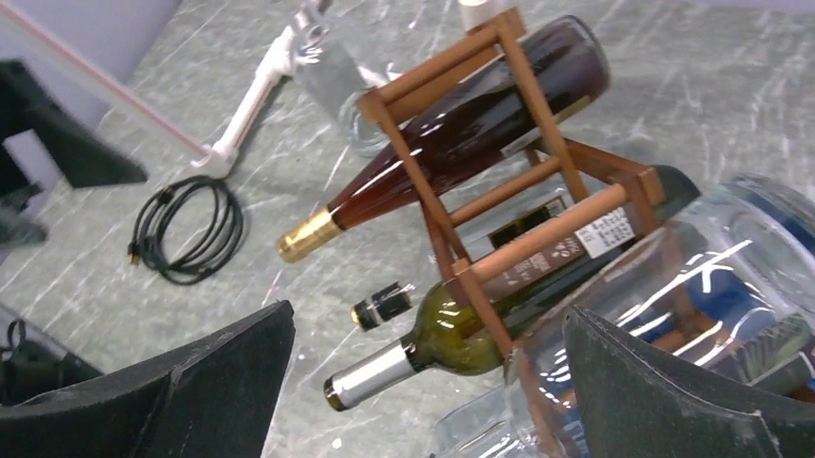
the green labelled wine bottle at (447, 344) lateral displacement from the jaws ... right: 0.7 centimetres
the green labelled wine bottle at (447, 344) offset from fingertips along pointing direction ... 7.7 centimetres
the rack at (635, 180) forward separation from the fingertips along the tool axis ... 11.1 centimetres
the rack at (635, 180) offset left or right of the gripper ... right: 10.9 centimetres
